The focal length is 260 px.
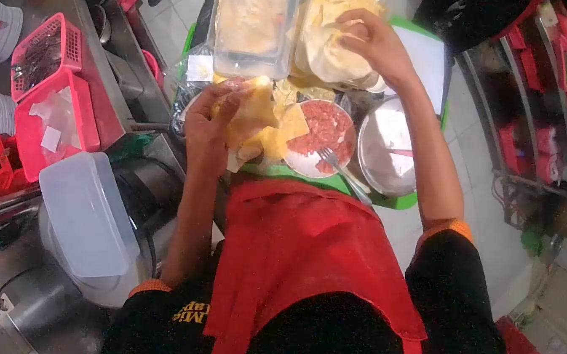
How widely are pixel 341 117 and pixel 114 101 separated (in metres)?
0.58

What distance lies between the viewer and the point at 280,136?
57.0cm

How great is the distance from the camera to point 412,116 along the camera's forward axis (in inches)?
13.52

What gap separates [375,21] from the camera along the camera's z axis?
31.8cm

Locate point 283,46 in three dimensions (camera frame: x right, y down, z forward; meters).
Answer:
(0.005, -0.275, 0.498)

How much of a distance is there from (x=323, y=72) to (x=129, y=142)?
860mm

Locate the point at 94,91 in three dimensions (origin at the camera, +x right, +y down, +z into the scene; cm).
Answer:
(-50.2, -22.5, 52.8)

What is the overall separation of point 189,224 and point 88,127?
0.41 meters

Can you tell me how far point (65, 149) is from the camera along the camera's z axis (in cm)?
55.3

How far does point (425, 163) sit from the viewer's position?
0.35 metres

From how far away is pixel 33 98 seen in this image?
1.467 ft

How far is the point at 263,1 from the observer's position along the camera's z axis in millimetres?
480

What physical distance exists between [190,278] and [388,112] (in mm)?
558

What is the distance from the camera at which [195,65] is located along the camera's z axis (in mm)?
544

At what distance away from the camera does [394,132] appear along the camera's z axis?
0.61 metres

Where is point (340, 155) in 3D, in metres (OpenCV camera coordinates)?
(0.133, -0.049, 0.588)
